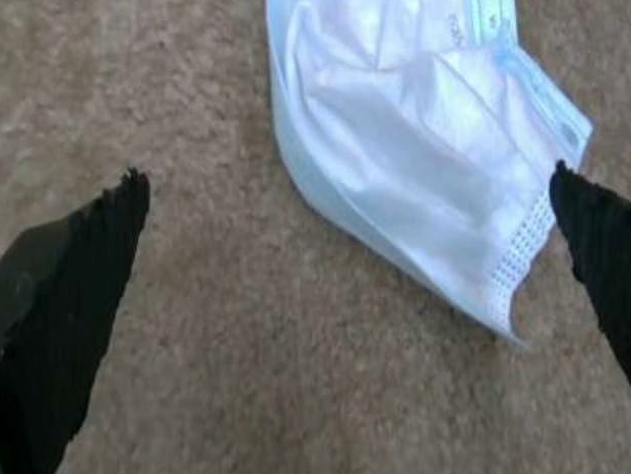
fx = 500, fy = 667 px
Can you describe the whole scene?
A crumpled, light-coloured disposable mask rests on a mottled brown surface that looks like carpet, toward the upper right of the view. Two black gripper fingers reach in from the left and right sides. The rest of the surface in view is bare.

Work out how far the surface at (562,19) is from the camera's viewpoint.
I'd say 19.1 centimetres.

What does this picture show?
A pale blue and white disposable face mask lies on a brown carpet-like surface, with dark gripper fingers at the left and right edges.

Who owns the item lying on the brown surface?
I can't tell from the photo.

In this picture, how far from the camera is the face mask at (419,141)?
Roughly 14.3 centimetres.

